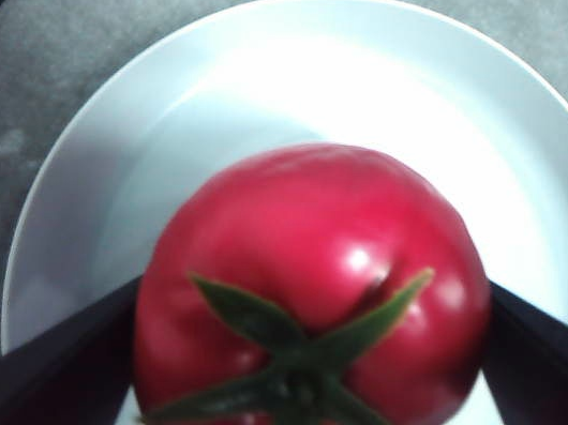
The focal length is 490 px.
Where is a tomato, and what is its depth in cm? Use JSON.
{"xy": [318, 229], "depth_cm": 8.2}
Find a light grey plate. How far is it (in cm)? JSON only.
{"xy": [388, 76], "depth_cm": 17.0}
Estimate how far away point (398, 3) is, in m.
0.160
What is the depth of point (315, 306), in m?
0.079
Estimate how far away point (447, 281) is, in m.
0.085
